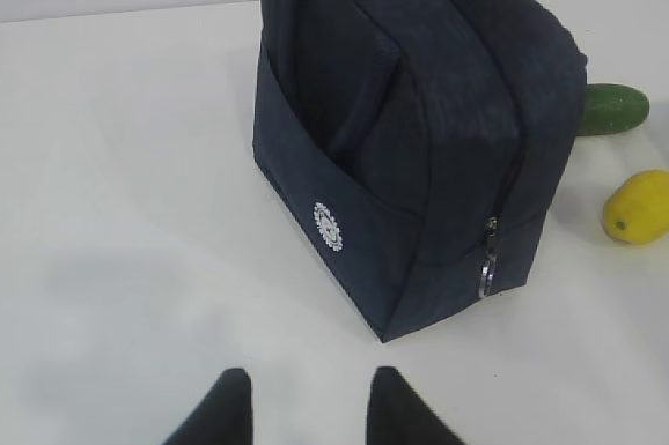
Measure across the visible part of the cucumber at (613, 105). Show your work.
Real span ~ 4.4 cm
Opposite edges: (613, 84), (613, 133)
Span in pixels = 133 - 84 = 49 px
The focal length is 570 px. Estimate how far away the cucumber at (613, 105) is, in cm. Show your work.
Distance = focal length * real span / span in pixels = 570 * 4.4 / 49 = 51.2 cm
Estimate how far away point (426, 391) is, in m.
0.38
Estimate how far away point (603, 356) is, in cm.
39.6
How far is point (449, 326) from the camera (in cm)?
40.8
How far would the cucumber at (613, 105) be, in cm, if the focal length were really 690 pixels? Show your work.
Distance = focal length * real span / span in pixels = 690 * 4.4 / 49 = 62.0 cm
